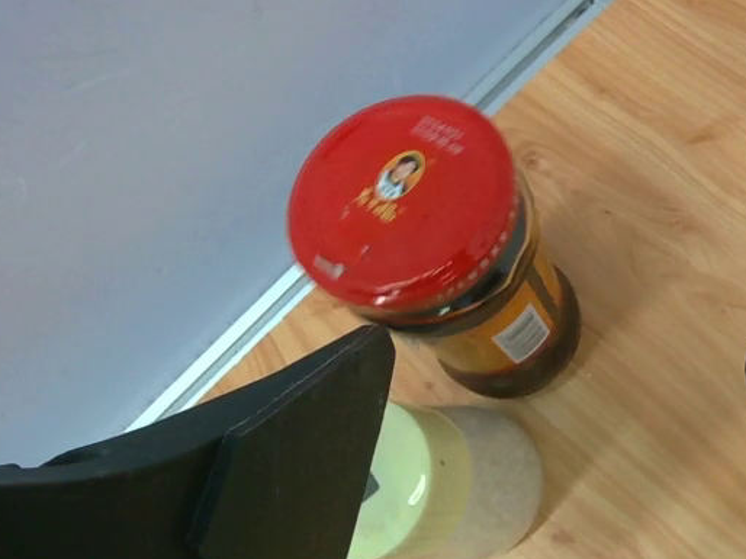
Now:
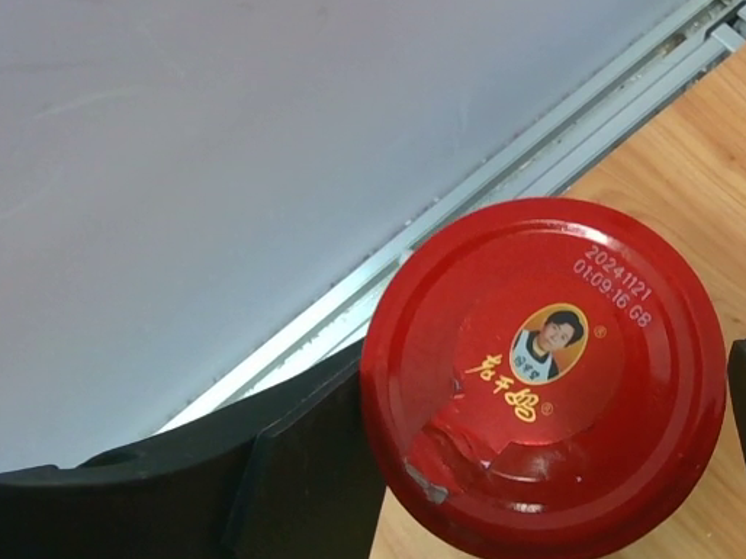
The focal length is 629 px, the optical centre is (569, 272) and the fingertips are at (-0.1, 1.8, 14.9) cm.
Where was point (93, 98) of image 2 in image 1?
[103, 77]
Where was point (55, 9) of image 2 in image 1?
[70, 15]
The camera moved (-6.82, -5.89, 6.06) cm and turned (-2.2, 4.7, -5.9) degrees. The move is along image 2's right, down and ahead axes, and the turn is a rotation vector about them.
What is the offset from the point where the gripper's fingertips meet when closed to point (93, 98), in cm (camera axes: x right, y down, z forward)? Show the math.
Match in image 1: (103, 77)
Lens distortion: small
Corrected for the turn = (103, 77) rotated by (2.2, -4.7, 5.9) degrees = (36, -18)
Disparity in y = -18 − 98 = -116 px
Pixels from centre = -18 − 272 = -290 px
Depth = (focal length × move down − pixels from centre × move ahead) ÷ disparity = (629 × (-5.89) − (-290) × 6.06) ÷ (-116) = (-3704.81 − (-1757.4)) ÷ (-116) = -1947.41 ÷ (-116) = 16.8 cm
Right of the camera ≈ -13.0 cm
Down from the camera ≈ -4.7 cm
Offset = (right, down, depth) − fingertips = (-13.0, -4.7, 16.8) − (-0.1, 1.8, 14.9) = (-12.9, -6.5, 1.9) cm
Between the fingers? no
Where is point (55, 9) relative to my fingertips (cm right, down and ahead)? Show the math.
Match in image 1: (70, 15)
Lens distortion: small
Corrected for the turn = (70, 15) rotated by (2.2, -4.7, 5.9) degrees = (3, -91)
Disparity in y = -91 − 9 = -100 px
Pixels from centre = -91 − 272 = -363 px
Depth = (focal length × move down − pixels from centre × move ahead) ÷ disparity = (629 × (-5.89) − (-363) × 6.06) ÷ (-100) = (-3704.81 − (-2199.78)) ÷ (-100) = -1505.03 ÷ (-100) = 15.1 cm
Right of the camera ≈ -12.6 cm
Down from the camera ≈ -6.4 cm
Offset = (right, down, depth) − fingertips = (-12.6, -6.4, 15.1) − (-0.1, 1.8, 14.9) = (-12.5, -8.2, 0.2) cm
Between the fingers? no
